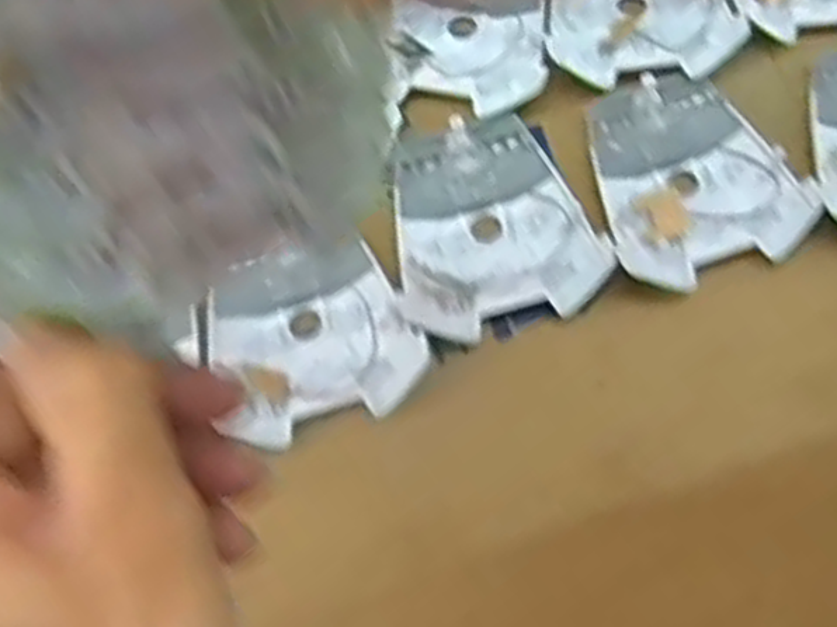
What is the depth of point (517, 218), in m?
0.523
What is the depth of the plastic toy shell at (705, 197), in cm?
54.8
